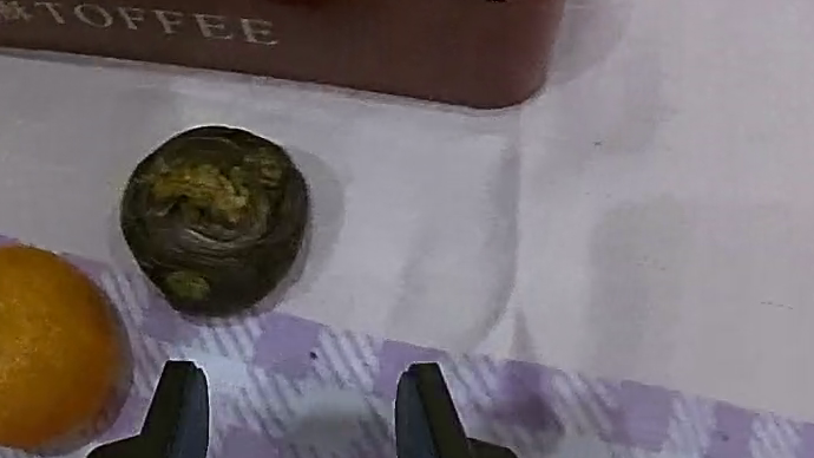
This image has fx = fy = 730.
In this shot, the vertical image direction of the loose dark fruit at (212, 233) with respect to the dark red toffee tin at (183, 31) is down.
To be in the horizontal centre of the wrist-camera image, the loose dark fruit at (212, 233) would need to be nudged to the right.
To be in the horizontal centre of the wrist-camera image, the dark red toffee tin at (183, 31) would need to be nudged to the right.
